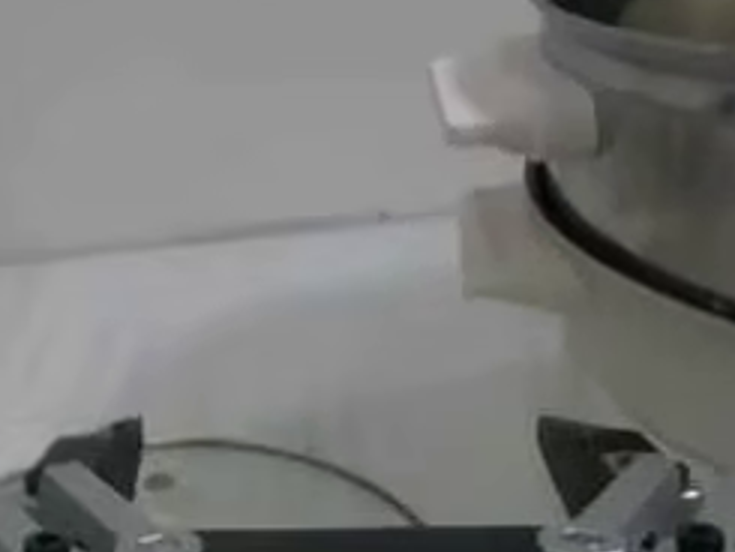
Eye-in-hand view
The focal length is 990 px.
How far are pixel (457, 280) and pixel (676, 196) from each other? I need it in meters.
0.359 meters
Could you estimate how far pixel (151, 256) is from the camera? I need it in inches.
27.4 inches
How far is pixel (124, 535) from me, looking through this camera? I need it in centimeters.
16.2 centimeters
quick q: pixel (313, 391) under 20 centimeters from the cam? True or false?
False
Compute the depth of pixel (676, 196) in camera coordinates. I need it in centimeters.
27.1 centimeters
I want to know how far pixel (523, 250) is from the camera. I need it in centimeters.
34.5 centimeters
